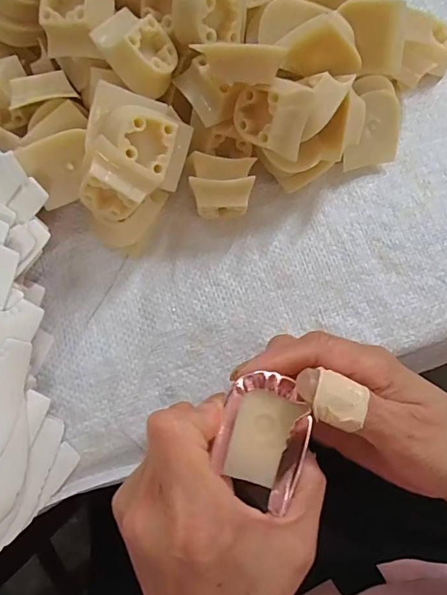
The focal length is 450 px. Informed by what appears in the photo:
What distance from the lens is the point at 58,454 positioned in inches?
10.01

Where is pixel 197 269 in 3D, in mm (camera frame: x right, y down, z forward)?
(-17, -18, 289)

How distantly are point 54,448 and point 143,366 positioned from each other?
0.066 metres

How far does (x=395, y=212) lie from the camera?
300 mm

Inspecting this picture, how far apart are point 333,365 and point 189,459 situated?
3.07 inches

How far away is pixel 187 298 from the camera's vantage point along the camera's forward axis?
28.3cm

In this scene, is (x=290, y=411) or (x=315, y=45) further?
(x=315, y=45)

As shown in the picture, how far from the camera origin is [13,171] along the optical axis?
0.244 meters

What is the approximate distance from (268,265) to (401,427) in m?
0.133

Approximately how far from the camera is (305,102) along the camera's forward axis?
24.1 cm

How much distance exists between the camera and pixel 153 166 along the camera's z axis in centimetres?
24.2

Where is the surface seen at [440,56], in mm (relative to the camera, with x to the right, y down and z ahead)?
(151, -167, 309)

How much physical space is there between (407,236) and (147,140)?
177 millimetres

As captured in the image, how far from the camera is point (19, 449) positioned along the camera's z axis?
0.244 metres

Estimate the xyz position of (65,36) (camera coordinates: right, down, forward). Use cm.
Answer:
(-8.8, -14.5, 24.9)

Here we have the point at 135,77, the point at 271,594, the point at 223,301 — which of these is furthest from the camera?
the point at 223,301

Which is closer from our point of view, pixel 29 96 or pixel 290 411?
pixel 290 411

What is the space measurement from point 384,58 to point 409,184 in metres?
0.083

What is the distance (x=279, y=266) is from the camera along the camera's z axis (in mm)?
289

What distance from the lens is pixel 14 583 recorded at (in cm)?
54.2

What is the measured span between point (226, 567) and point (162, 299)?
15.9 centimetres

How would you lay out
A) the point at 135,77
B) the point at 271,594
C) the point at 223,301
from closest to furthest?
the point at 271,594
the point at 135,77
the point at 223,301
